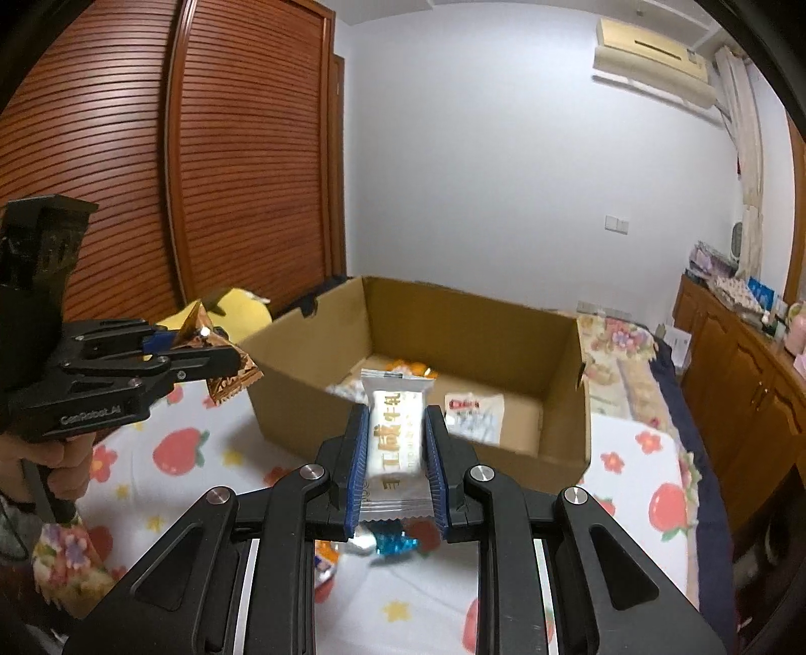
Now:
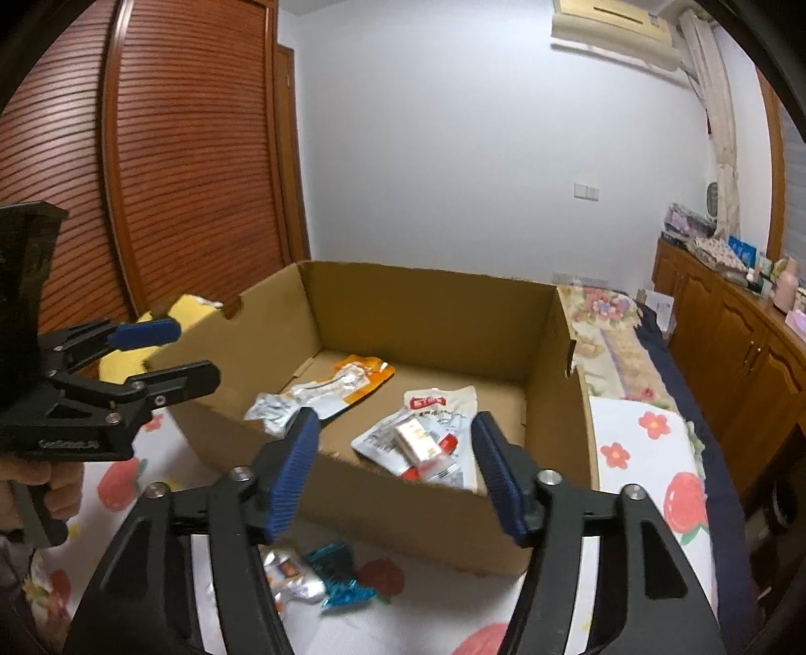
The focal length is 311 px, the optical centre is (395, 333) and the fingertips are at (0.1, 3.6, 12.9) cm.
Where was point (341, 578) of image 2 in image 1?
[391, 530]
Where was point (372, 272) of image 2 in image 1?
[424, 291]
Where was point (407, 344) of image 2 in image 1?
[447, 355]
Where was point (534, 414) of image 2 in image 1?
[548, 422]
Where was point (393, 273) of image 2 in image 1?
[442, 294]
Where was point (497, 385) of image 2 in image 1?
[521, 396]
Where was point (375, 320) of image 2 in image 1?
[424, 332]
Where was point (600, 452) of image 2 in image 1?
[599, 458]
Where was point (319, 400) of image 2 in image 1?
[374, 394]
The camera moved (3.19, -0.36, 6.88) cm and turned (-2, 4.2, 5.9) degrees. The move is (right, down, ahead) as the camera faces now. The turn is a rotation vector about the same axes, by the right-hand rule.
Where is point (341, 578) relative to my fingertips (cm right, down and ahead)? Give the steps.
Same point in image 1: (391, 530)
Lens distortion: too large to triangulate
Depth ≈ 15.5 cm
Right of the camera ≈ -3.5 cm
Down from the camera ≈ 16.0 cm
Offset = (right, down, depth) - fingertips = (-3.5, 16.0, 15.5) - (0.1, 3.6, 12.9) = (-3.6, 12.4, 2.6) cm
Between the fingers? no
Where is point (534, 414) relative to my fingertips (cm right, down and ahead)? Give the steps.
Same point in image 1: (548, 422)
Lens distortion: too large to triangulate
Depth ≈ 25.4 cm
Right of the camera ≈ 12.6 cm
Down from the camera ≈ 7.3 cm
Offset = (right, down, depth) - fingertips = (12.6, 7.3, 25.4) - (0.1, 3.6, 12.9) = (12.5, 3.7, 12.5) cm
Between the fingers? no
